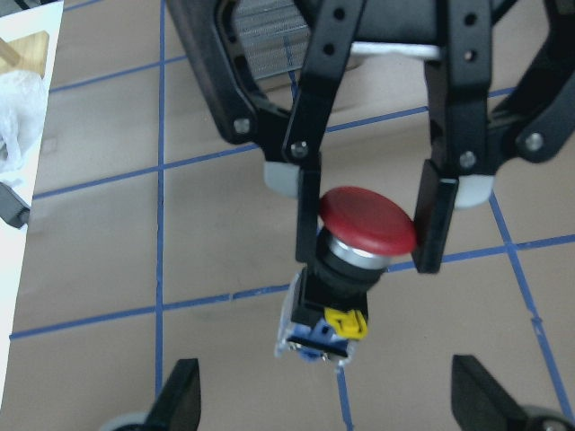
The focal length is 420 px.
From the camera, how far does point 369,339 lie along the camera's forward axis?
51.2 cm

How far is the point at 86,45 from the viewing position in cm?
73.1

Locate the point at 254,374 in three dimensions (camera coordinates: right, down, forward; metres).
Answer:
(-0.044, 0.195, 0.516)

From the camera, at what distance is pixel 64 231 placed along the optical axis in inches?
24.28

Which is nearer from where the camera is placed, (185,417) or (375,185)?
(185,417)

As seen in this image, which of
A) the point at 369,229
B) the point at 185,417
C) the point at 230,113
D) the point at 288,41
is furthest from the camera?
the point at 288,41

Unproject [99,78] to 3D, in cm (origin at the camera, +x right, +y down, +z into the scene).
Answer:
(-32.2, -23.4, 70.3)

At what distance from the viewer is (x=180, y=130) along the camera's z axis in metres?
0.65

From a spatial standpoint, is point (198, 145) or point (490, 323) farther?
point (198, 145)

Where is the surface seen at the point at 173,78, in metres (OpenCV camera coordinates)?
(-0.190, -0.227, 0.683)

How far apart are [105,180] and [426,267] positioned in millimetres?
567

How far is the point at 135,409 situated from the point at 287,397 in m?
0.19

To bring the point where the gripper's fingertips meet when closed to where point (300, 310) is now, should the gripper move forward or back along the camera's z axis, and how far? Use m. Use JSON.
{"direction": "forward", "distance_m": 0.079}

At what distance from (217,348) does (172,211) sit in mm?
206

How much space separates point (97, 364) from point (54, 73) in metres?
0.50

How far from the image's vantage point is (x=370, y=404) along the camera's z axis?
490 millimetres

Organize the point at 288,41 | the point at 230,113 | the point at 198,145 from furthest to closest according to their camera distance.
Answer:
the point at 288,41 → the point at 198,145 → the point at 230,113

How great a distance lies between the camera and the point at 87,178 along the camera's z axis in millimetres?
642

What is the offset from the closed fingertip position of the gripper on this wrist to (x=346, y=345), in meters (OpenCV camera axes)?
(0.025, 0.029, 0.120)

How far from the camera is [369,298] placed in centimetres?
52.9

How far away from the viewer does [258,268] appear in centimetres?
56.0

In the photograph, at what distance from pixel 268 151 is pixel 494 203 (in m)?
0.47

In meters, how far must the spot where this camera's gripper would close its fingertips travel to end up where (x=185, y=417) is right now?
0.06

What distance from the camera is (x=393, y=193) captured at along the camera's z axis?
0.57 m

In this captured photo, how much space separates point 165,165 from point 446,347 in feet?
1.52

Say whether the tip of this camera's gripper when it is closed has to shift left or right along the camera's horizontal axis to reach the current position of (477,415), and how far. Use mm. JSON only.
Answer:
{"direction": "right", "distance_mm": 44}

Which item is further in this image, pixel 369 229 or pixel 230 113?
pixel 369 229
